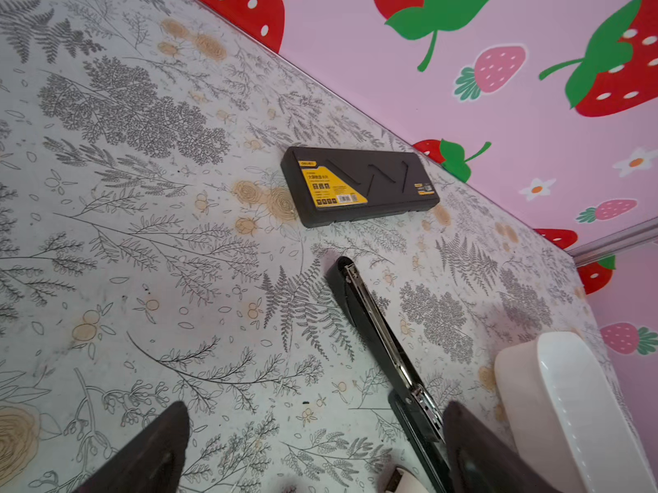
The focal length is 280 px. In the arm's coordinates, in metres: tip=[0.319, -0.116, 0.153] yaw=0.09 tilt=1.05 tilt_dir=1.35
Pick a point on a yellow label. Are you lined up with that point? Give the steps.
Yellow label: at (330, 190)
Spot straight below the gripper: (223, 420)
Gap right in the picture ≈ 0.080 m
Gap up in the picture ≈ 0.217 m
Picture right, in the arm's axes = (cos(yaw), sin(yaw)) = (cos(0.09), sin(0.09)) = (0.996, 0.090)
Picture up, in the arm's axes = (-sin(yaw), cos(yaw)) = (-0.090, 0.996)
Move = gap right * picture right + gap up * picture up = 0.080 * (0.996, 0.090) + 0.217 * (-0.090, 0.996) = (0.060, 0.223) m
New position = tip + move = (0.319, -0.116) + (0.060, 0.223) = (0.379, 0.107) m
Distance to move = sqrt(0.060^2 + 0.223^2) = 0.231 m
Lined up (within 0.02 m)? 0.231 >= 0.02, so no
